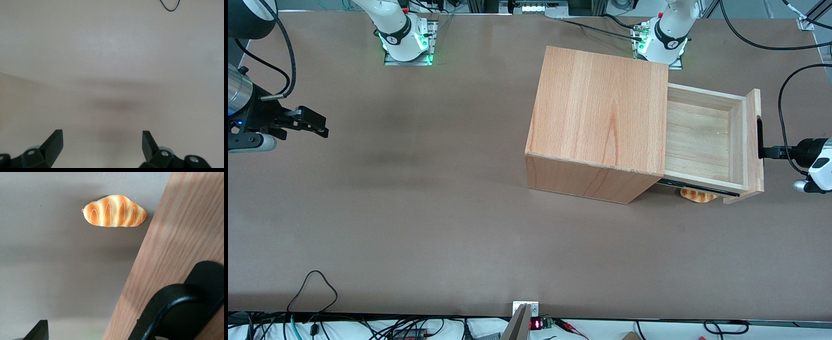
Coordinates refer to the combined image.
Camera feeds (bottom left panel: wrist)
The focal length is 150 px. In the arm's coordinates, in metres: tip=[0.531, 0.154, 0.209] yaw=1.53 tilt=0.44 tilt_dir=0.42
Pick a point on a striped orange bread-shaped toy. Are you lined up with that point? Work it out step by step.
Striped orange bread-shaped toy: pixel (114, 210)
Going straight down, the gripper lands at: (76, 242)
Error right in the image ≈ 0.076 m
Error up in the image ≈ 0.071 m
Image right, in the arm's axes = (cos(yaw), sin(yaw)) = (cos(1.53), sin(1.53)) = (0.041, 0.999)
Image up, in the arm's axes = (-sin(yaw), cos(yaw)) = (-0.999, 0.041)
Move = error right * image right + error up * image up = 0.076 * (0.041, 0.999) + 0.071 * (-0.999, 0.041) = (-0.068, 0.079) m
New position = tip + move = (0.531, 0.154) + (-0.068, 0.079) = (0.463, 0.233) m
Distance to move = sqrt((-0.068)^2 + 0.079^2) = 0.104 m
Lined up (within 0.02 m)? 0.104 >= 0.02, so no
